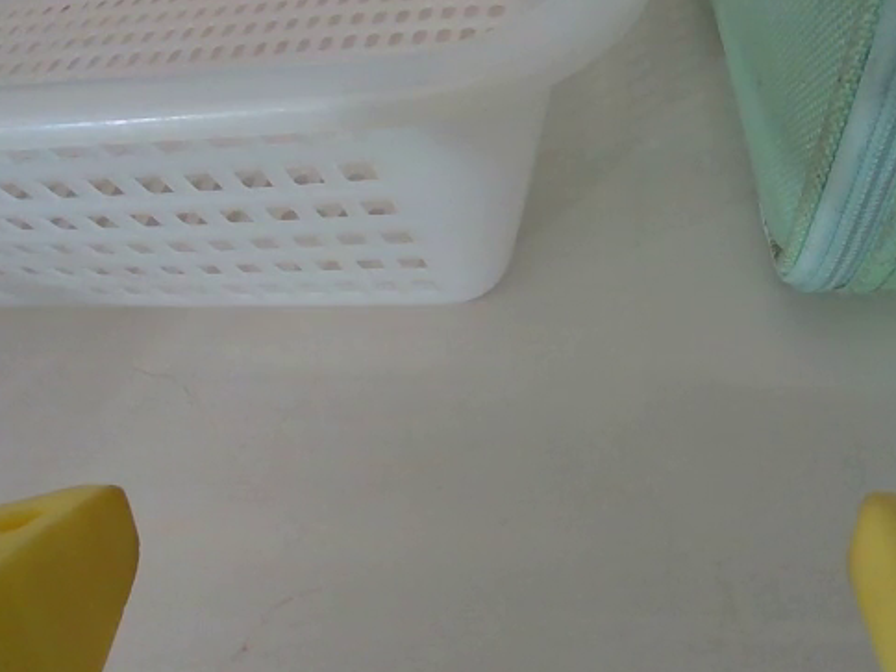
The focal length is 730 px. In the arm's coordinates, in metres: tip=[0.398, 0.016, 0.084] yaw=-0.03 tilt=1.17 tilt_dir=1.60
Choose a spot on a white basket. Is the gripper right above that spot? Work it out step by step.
White basket: pixel (119, 104)
Where the gripper would land: (537, 655)
Error right in the image: about -0.054 m
Error up in the image: about 0.054 m
Image right, in the arm's axes = (cos(yaw), sin(yaw)) = (cos(-0.03), sin(-0.03)) = (1.000, -0.030)
Image up, in the arm's axes = (-sin(yaw), cos(yaw)) = (0.030, 1.000)
Move = error right * image right + error up * image up = -0.054 * (1.000, -0.030) + 0.054 * (0.030, 1.000) = (-0.052, 0.056) m
Goal = tip + move = (0.398, 0.016) + (-0.052, 0.056) = (0.346, 0.072) m
Distance to move = sqrt((-0.052)^2 + 0.056^2) = 0.076 m
Lined up (within 0.02 m)? 0.076 >= 0.02, so no
